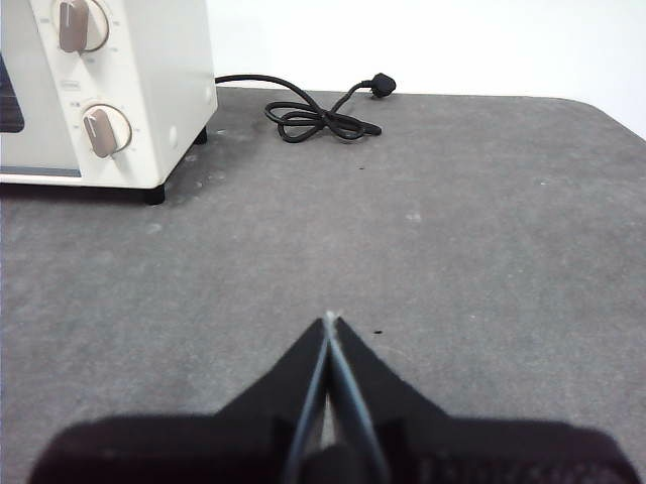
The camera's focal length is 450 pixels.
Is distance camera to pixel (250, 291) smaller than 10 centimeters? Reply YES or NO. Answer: NO
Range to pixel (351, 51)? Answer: 69.9 centimeters
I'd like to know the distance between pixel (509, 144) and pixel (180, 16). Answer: 39.8 centimeters
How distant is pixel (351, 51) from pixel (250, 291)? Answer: 50.8 centimeters
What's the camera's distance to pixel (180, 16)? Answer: 40.3 centimeters
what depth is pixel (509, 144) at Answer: 56.7 centimeters
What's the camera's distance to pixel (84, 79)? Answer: 32.6 centimeters
